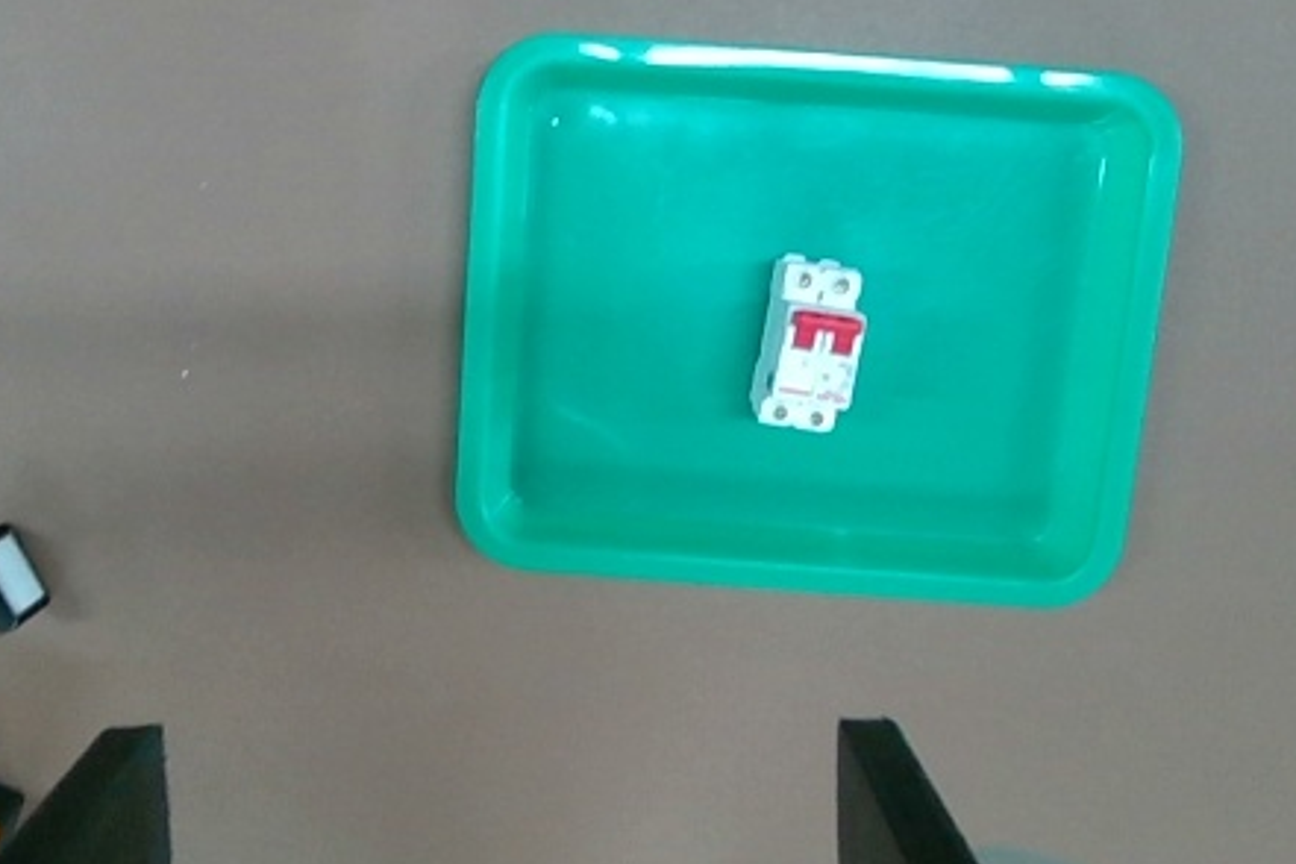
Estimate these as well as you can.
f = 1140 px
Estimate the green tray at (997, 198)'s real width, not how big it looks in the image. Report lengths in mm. 328 mm
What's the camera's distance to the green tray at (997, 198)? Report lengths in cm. Somewhere near 56.0 cm.
